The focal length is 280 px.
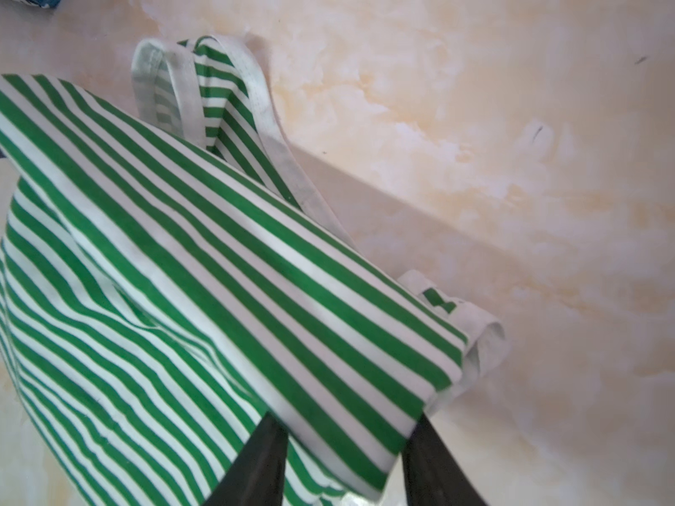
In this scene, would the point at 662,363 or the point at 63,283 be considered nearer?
the point at 662,363

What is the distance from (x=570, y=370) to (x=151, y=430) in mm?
200

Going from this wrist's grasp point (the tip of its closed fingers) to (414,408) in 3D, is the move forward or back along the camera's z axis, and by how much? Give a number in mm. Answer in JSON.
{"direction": "back", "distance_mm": 17}

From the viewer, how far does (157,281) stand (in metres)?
0.092

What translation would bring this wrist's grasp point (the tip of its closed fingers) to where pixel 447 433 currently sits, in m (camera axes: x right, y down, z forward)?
(0.049, 0.025, 0.031)

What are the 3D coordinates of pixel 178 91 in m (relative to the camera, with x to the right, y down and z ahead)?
(-0.074, -0.070, 0.132)

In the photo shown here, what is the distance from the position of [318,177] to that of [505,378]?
0.124m

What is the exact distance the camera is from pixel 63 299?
0.141 m

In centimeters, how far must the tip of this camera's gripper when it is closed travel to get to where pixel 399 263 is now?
6.9

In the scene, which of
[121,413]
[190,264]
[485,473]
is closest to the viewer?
[190,264]

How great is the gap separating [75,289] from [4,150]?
0.063 metres

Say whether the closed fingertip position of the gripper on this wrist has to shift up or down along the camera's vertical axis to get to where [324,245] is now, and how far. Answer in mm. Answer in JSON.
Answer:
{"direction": "up", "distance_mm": 53}

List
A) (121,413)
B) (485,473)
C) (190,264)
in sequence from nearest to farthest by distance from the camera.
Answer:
(190,264), (485,473), (121,413)

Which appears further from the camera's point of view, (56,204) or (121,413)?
(121,413)

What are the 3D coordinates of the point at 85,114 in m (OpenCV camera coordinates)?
(-0.106, -0.054, 0.120)

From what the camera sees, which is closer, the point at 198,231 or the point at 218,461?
the point at 198,231

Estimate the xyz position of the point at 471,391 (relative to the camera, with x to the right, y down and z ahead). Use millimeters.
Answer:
(59, 57, 124)

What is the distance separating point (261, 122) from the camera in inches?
6.18

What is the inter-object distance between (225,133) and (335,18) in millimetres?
85

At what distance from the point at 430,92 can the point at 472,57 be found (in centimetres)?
2.4

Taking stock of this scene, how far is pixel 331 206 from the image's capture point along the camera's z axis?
0.484 ft

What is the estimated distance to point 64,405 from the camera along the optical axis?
0.525 ft

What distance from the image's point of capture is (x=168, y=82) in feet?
0.456

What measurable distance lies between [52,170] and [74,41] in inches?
7.15

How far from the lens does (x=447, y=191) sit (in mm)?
134

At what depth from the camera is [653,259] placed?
11.2 cm

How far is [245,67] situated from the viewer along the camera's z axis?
15.2 cm
